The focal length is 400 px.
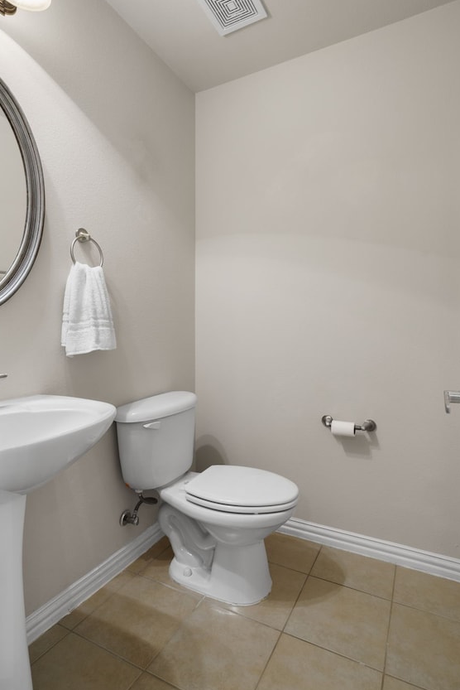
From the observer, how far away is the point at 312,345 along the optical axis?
6.27 ft

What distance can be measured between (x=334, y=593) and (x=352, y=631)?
189 mm

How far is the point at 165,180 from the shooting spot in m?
1.93

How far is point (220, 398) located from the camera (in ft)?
7.11

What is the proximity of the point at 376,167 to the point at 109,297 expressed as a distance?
4.21 ft

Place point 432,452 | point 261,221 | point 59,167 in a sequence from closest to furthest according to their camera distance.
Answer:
point 59,167 < point 432,452 < point 261,221

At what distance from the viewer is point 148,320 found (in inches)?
73.0

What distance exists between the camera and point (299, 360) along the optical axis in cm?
194

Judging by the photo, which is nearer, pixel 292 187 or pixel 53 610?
pixel 53 610

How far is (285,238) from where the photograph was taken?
6.37ft

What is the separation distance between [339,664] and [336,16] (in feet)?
7.91

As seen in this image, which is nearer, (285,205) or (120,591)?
(120,591)

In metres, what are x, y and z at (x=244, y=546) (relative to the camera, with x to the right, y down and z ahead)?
(0.05, 0.75, 1.54)

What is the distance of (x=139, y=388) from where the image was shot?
5.94ft

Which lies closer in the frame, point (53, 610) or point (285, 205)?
point (53, 610)

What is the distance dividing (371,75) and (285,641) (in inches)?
88.4

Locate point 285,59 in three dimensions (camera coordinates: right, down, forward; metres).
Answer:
(0.27, -1.40, 1.88)

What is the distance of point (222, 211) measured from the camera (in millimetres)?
2105

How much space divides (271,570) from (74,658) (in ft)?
2.64

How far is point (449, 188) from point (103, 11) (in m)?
1.57

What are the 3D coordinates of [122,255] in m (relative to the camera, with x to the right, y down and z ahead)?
(-0.46, -0.38, 1.69)

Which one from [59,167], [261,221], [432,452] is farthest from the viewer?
[261,221]

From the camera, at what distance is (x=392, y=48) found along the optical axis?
166 centimetres
